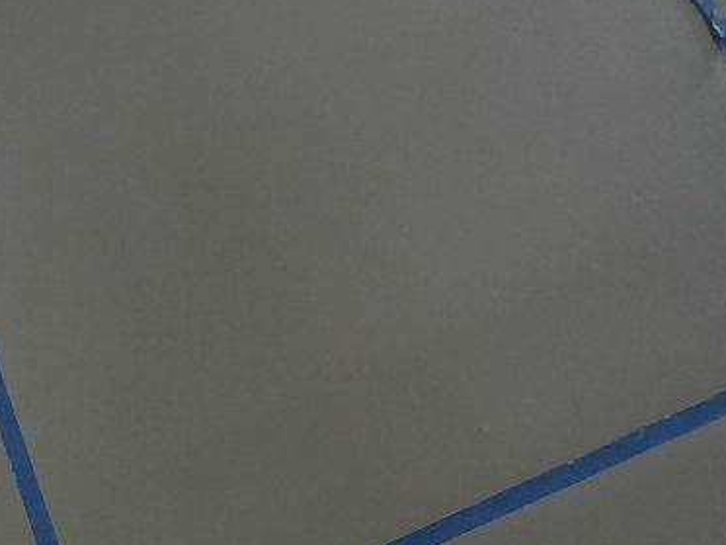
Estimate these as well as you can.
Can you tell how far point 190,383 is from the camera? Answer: 431 mm
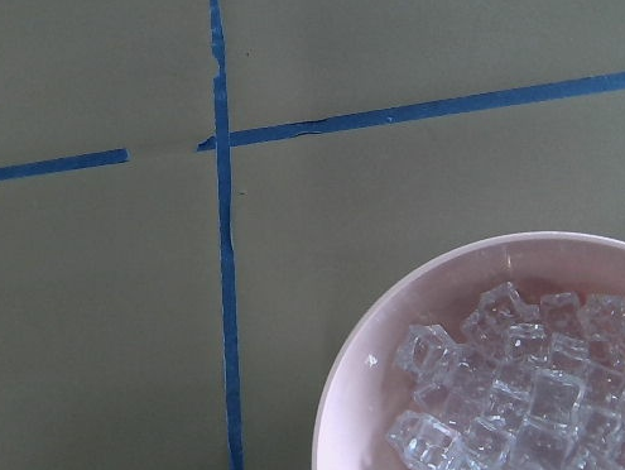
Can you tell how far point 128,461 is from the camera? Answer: 392 mm
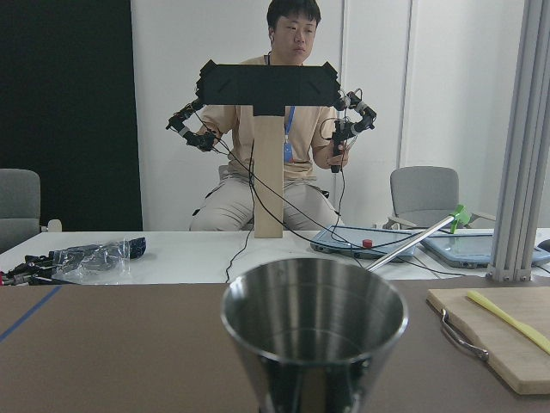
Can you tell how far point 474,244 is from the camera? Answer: 1181 mm
